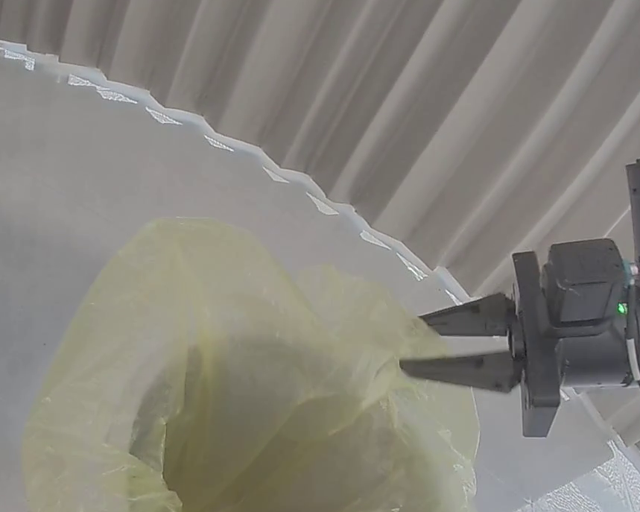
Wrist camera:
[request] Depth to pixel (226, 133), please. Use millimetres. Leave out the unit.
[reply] 1306
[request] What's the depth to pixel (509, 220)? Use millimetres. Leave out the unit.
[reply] 1270
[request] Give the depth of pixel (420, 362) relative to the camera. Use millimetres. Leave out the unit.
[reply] 256
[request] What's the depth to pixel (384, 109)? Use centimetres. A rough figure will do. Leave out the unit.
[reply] 119
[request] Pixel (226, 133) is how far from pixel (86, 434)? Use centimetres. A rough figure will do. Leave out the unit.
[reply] 130
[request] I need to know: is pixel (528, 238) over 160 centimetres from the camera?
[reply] No.
